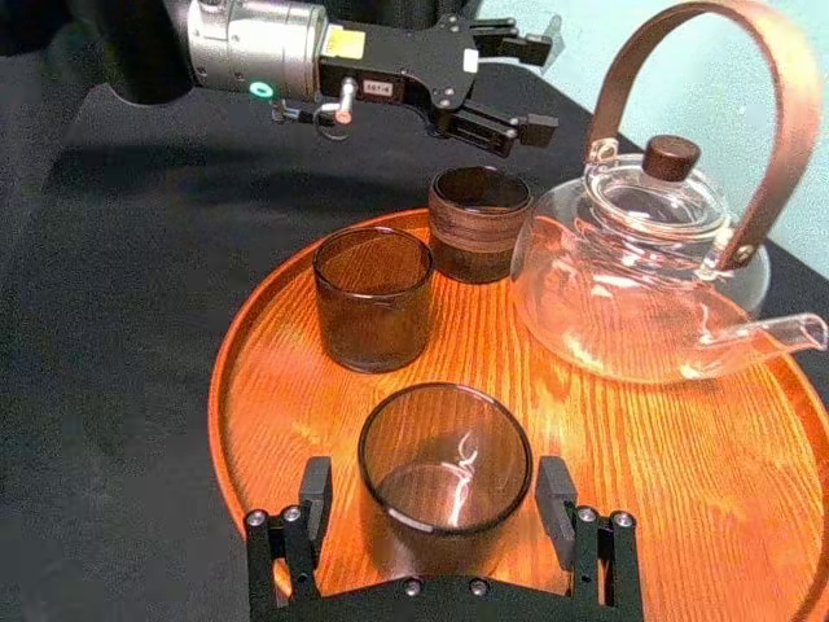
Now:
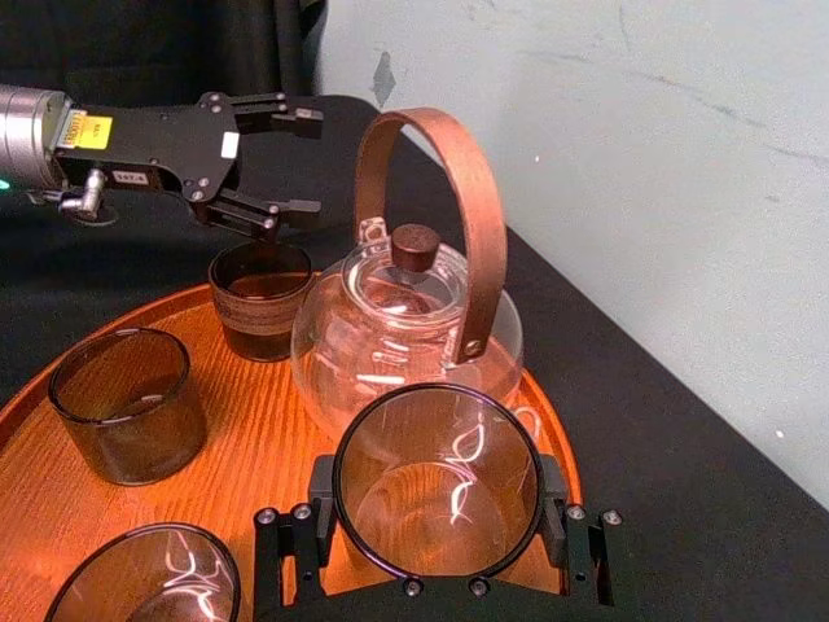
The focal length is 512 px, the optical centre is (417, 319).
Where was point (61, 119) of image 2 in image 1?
[323, 32]
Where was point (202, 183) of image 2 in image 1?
[448, 93]
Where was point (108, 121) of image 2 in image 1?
[362, 35]
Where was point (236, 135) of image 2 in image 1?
[475, 52]
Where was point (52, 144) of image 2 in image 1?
[317, 52]
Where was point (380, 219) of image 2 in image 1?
[613, 140]
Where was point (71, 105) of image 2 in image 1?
[329, 21]
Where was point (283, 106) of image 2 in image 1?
[513, 31]
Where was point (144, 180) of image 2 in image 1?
[389, 92]
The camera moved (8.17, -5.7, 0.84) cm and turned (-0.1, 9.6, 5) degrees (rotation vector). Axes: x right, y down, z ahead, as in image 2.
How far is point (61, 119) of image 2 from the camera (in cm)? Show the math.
In image 1: (323, 32)
Lens distortion: small
Without the rotation = (323, 32) rotated by (0.1, -9.6, -5) degrees = (204, 30)
Disparity in x = 204 - 61 = 143 px
Pixels from centre = 204 - 417 = -213 px
Depth = (focal length * move right - pixels from centre * move ahead) / disparity = (512 * 8.17 - (-213) * 0.84) / 143 = (4183.04 - (-178.92)) / 143 = 4361.96 / 143 = 30.5 cm
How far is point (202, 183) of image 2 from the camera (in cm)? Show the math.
In image 1: (448, 93)
Lens distortion: small
Without the rotation = (448, 93) rotated by (0.1, -9.6, -5) degrees = (342, 92)
Disparity in x = 342 - 202 = 140 px
Pixels from centre = 342 - 417 = -75 px
Depth = (focal length * move right - pixels from centre * move ahead) / disparity = (512 * 8.17 - (-75) * 0.84) / 140 = (4183.04 - (-63)) / 140 = 4246.04 / 140 = 30.3 cm
